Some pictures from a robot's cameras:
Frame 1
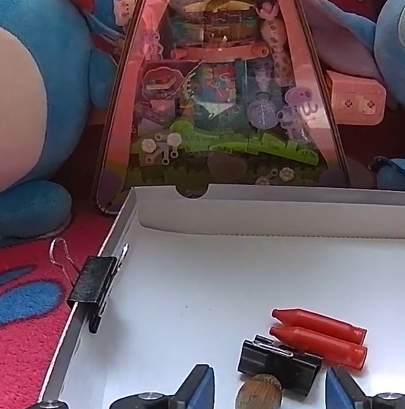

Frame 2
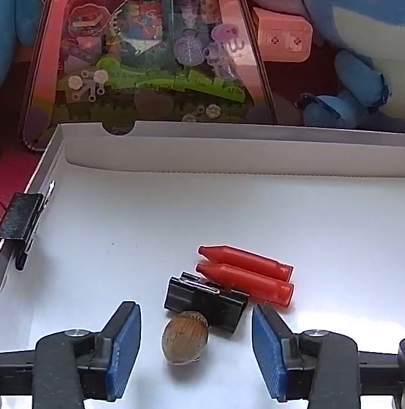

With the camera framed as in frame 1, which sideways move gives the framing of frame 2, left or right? Right
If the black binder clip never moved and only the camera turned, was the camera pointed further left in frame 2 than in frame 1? No
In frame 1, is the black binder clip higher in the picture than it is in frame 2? No
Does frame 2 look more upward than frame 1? No
